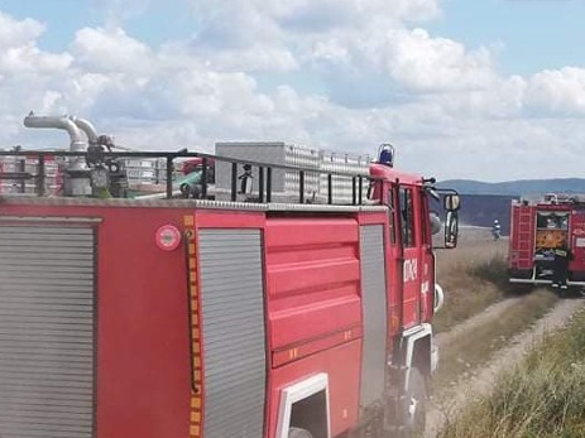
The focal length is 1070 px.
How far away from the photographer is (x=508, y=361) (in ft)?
55.5

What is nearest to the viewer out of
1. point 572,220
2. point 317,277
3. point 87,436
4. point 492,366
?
point 87,436

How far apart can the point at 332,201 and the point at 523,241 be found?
25088 millimetres

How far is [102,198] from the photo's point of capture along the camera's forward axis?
6253 millimetres

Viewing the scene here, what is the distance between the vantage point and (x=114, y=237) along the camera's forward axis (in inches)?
238

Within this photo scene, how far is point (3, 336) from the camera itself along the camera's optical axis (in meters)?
6.12

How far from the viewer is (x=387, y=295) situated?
32.4 feet

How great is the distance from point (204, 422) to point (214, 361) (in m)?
0.35

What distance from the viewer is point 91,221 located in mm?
6080

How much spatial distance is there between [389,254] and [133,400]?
183 inches

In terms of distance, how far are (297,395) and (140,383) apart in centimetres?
148

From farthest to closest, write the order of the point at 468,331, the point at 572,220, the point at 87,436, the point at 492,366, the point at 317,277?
the point at 572,220 → the point at 468,331 → the point at 492,366 → the point at 317,277 → the point at 87,436

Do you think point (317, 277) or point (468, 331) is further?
point (468, 331)

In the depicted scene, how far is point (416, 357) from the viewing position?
36.6ft

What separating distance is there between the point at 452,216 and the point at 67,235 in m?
6.78

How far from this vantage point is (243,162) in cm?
651

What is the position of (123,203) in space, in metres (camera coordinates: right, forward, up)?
(-0.95, 6.03, 0.08)

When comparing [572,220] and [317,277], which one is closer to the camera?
[317,277]

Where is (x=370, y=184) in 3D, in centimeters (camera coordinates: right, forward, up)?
(75, 1028, 32)

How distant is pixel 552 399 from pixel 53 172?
15.7 ft

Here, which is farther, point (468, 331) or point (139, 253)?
point (468, 331)

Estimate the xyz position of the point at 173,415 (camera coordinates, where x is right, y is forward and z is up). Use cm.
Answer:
(-66, 589, -110)

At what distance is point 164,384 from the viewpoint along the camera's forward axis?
591 centimetres
